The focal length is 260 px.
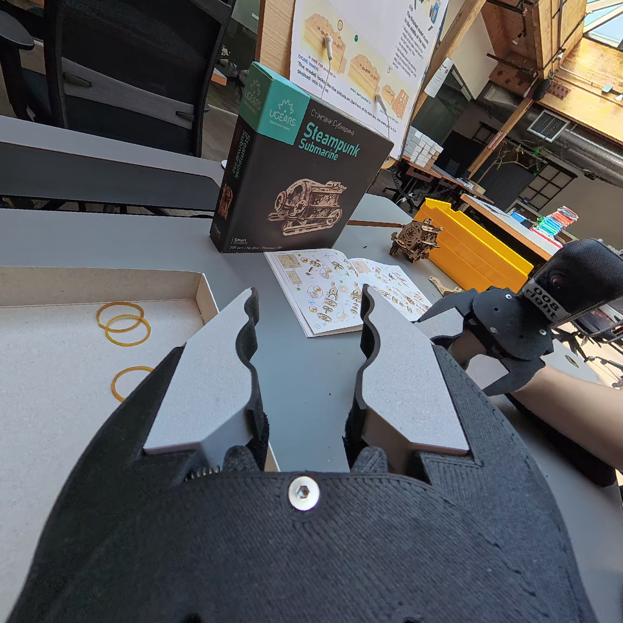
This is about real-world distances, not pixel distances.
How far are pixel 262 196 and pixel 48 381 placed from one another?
22.6 centimetres

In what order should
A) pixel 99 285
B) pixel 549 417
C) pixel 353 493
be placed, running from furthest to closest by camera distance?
pixel 549 417
pixel 99 285
pixel 353 493

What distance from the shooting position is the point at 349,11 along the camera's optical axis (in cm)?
31.5

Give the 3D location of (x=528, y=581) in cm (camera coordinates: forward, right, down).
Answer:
(4.1, 3.4, 4.3)

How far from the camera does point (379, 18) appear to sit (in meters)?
0.35

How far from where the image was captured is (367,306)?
0.12 meters

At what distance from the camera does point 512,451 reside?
6.0cm

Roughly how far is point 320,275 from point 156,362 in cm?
22.1

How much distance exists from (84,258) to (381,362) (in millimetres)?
259

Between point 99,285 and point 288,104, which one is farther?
point 288,104

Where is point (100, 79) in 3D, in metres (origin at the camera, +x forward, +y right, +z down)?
(0.812, -0.654, -0.721)

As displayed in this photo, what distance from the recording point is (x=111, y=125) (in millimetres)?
899

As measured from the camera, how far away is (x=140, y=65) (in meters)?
0.84

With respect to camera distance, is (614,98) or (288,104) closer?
(288,104)

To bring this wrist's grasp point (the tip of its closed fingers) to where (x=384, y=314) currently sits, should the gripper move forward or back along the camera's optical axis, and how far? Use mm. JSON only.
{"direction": "back", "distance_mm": 45}

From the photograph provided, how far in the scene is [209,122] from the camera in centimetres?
297.0

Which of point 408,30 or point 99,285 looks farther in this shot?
point 408,30

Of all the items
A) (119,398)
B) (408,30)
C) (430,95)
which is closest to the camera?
(119,398)

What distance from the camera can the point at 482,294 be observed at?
0.25m

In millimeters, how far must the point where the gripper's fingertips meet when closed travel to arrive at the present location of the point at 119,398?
137

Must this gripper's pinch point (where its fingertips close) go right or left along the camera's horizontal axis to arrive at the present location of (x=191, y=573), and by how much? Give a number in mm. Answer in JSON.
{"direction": "left", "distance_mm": 18}

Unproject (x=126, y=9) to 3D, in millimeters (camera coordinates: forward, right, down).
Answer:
(716, -507, -828)

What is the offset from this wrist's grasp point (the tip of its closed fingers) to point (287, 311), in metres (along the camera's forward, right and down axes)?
(0.137, -0.027, 0.014)

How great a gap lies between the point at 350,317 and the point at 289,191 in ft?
0.52

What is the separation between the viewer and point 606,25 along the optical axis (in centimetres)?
457.0

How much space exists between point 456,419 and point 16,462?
0.20m

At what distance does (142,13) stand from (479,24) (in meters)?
7.01
